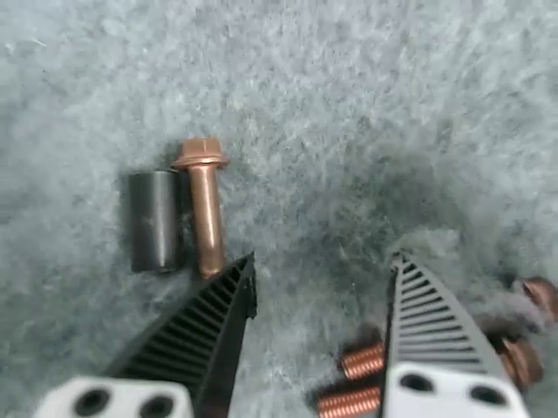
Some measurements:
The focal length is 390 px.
Check whether the surface at 46,364 lies at a greater depth than the surface at 405,344.
A) No
B) Yes
B

How far away does the surface at 247,118 sit from the point where this was shot?
A) 143 millimetres
B) 68 millimetres
C) 300 millimetres
D) 32 millimetres
A

How far are the surface at 436,243 and the surface at 155,352 from each other?
A) 157 millimetres
B) 96 millimetres
B

